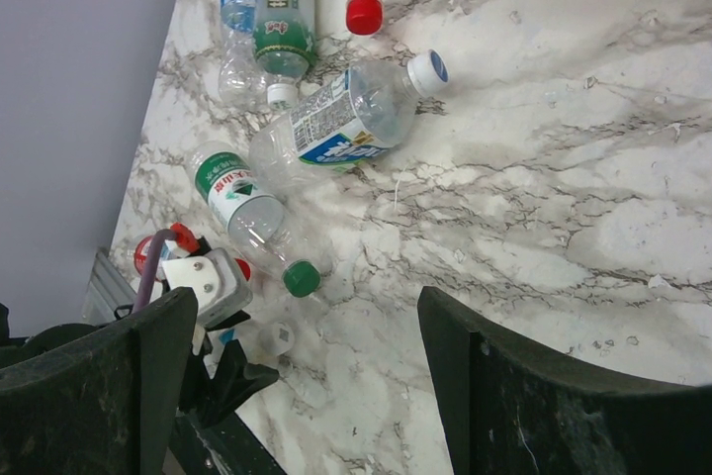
(1) Swiping the white cap at [427, 68] away from the gripper: right or left, from the camera's view?
Solution: right
(2) If a printer prints this photo starting from its top edge, which of the red cap at [363, 22] or the bottle at [348, 123] gets printed first?
Solution: the red cap
